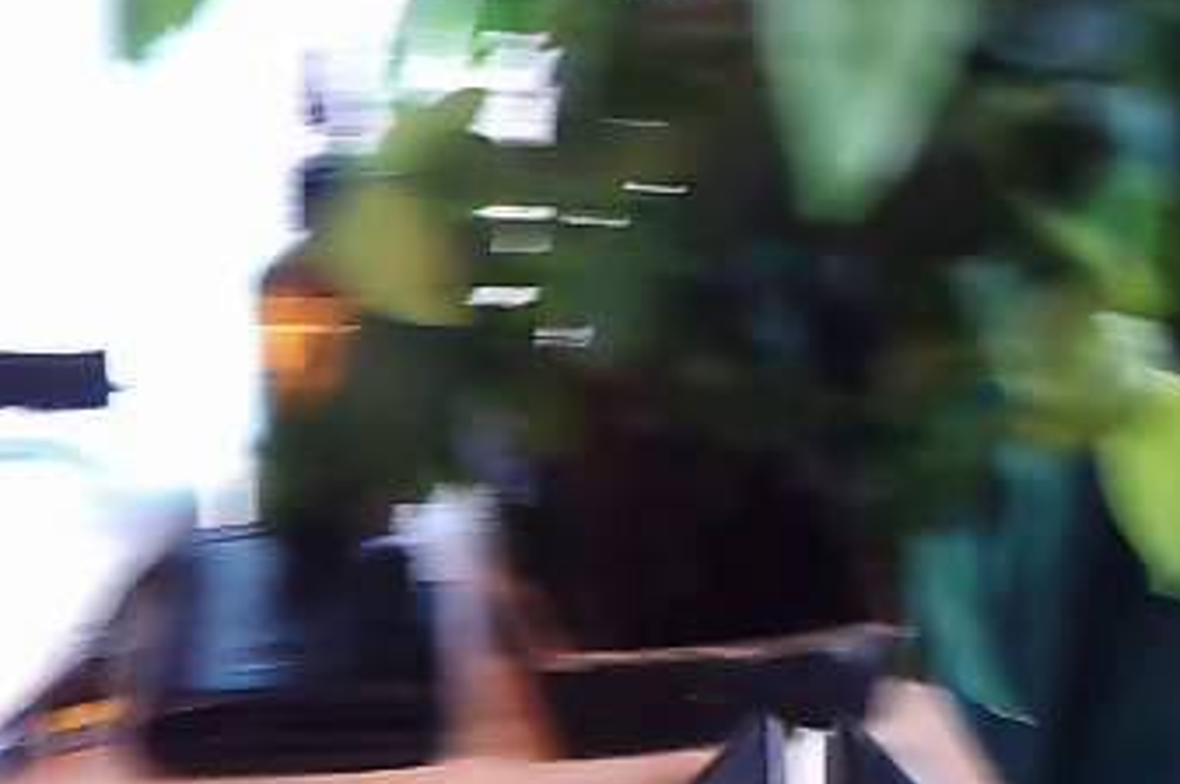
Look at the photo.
If only the left half of the picture were kept, would the black wallet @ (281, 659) be cropped out? -> no
Does the left half of the photo contain less or more of the black wallet than the right half? -> more
